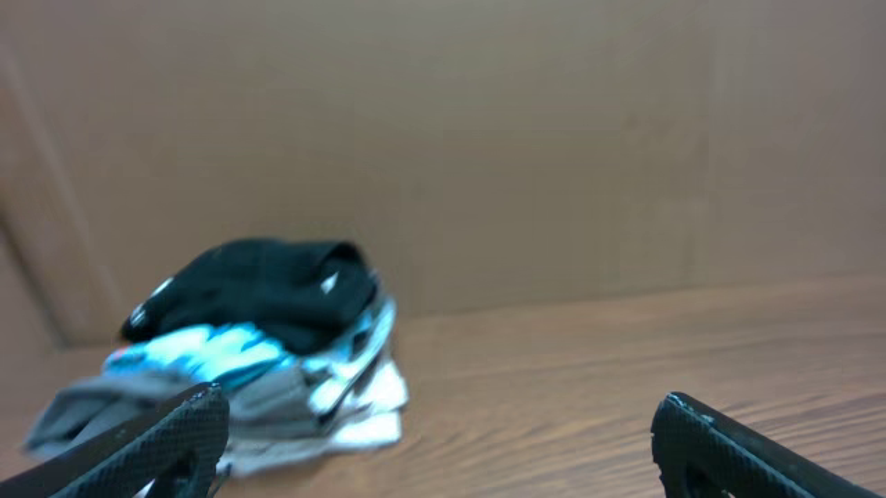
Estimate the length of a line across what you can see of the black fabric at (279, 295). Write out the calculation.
True size ≈ 19.5 cm
Endpoints: (161, 291), (370, 299)
Apparent size = √((370 - 161)² + (299 - 291)²) = 209 px
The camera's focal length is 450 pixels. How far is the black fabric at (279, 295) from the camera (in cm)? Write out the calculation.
Depth = focal length · true size / apparent size = 450 · 19.5 / 209 = 42.0 cm
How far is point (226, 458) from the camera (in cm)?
37.2
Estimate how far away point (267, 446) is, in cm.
37.8
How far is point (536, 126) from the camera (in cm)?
56.0
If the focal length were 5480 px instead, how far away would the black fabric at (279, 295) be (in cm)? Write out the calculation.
Depth = focal length · true size / apparent size = 5480 · 19.5 / 209 = 511.3 cm
